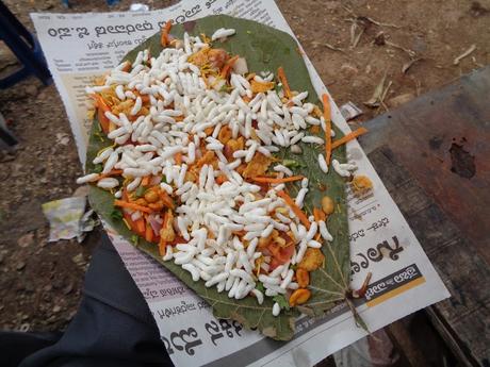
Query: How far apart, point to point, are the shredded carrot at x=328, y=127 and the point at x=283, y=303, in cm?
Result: Around 10.5 cm.
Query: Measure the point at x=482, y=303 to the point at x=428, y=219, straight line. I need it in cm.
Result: Around 5.2 cm.
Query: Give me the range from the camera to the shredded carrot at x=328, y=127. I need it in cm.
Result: About 38.2 cm from the camera.
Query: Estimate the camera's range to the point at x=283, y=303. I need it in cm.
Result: That's 34.4 cm.
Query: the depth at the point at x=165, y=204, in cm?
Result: About 35.3 cm from the camera.
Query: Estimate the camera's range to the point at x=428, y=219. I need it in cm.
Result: The depth is 36.6 cm.
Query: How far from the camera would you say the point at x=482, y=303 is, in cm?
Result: It's 34.3 cm away.
